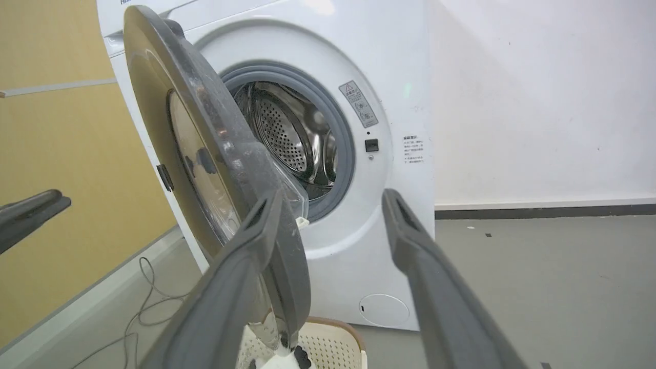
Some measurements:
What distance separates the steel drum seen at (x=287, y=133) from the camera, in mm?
896 mm.
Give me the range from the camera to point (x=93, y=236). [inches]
36 in.
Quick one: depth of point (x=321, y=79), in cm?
42 cm.
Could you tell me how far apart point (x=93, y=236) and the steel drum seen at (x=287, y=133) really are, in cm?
84 cm.
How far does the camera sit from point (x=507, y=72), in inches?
29 in.
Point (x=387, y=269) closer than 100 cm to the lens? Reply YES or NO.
YES.
